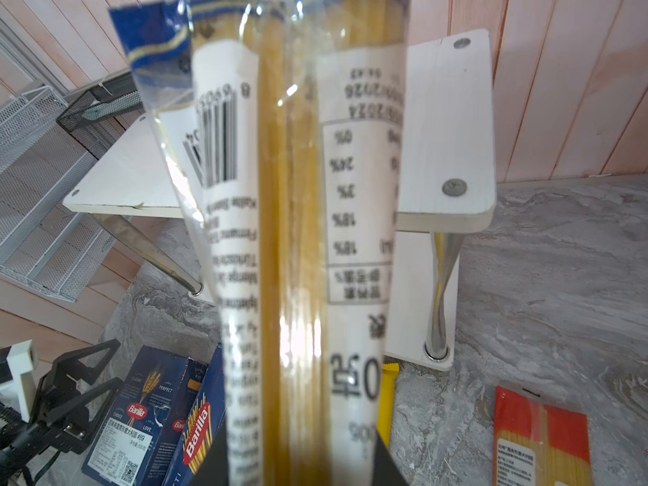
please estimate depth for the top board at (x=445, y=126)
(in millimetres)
200 millimetres

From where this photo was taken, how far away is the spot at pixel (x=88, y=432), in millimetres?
335 millimetres

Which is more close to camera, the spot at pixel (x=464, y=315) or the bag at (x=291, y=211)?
The bag at (x=291, y=211)

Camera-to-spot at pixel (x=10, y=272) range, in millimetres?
504 millimetres

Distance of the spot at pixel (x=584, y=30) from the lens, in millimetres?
384 millimetres

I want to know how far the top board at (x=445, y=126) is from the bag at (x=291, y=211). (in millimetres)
178 millimetres

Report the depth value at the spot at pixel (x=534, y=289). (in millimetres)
459 millimetres

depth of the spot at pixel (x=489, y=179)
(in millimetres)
164 millimetres

